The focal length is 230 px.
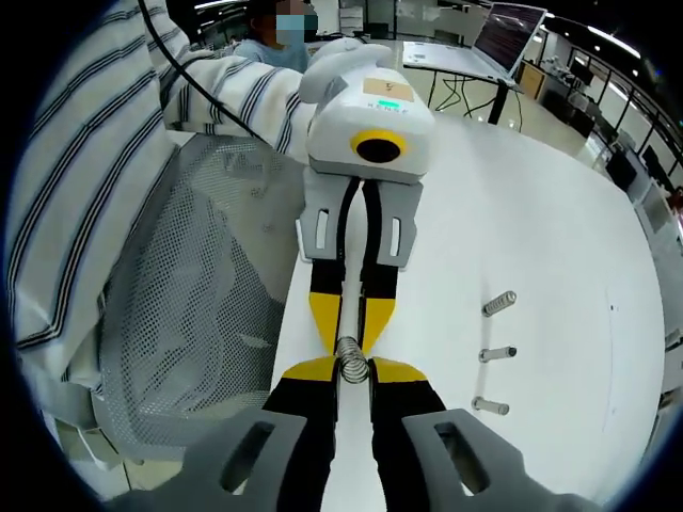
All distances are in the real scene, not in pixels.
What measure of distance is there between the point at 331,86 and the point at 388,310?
0.14 m

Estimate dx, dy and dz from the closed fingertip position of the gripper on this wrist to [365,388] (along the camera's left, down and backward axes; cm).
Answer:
(-1.2, 7.1, -8.3)

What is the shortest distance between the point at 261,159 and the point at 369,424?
0.35 metres

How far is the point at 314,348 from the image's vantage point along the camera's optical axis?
0.23m

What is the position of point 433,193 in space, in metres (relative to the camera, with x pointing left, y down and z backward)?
(-0.127, -0.103, -0.318)

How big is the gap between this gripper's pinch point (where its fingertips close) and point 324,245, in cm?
7.8

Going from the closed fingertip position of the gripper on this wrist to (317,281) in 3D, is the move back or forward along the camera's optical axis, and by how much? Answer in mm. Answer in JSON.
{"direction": "forward", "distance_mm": 20}

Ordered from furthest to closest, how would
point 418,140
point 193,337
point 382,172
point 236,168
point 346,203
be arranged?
point 236,168 → point 193,337 → point 346,203 → point 382,172 → point 418,140

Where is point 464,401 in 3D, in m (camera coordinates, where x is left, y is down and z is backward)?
(-0.126, 0.155, -0.190)

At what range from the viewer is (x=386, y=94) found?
0.09 metres

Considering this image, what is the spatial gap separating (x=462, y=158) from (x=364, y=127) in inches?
14.26

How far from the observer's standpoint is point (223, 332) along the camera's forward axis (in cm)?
21.8

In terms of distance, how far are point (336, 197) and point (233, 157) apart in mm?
184

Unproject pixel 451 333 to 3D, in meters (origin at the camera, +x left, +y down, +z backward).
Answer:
(-0.114, 0.081, -0.228)

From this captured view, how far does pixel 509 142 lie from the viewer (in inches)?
15.51

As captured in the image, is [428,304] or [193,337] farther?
[428,304]

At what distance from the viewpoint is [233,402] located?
19.6cm

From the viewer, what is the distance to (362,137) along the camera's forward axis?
0.315 feet

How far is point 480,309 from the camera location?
0.775 feet

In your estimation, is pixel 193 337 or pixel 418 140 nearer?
pixel 418 140

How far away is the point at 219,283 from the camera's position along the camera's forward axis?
0.22m

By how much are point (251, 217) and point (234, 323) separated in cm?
13.4

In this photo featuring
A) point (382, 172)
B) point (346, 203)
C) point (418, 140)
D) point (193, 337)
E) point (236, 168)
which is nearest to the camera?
point (418, 140)

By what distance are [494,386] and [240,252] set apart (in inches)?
13.55

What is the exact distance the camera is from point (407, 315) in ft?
0.79

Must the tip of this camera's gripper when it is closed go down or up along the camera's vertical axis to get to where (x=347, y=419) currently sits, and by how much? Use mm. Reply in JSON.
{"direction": "down", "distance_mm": 104}

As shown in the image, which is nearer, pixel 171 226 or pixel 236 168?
pixel 171 226
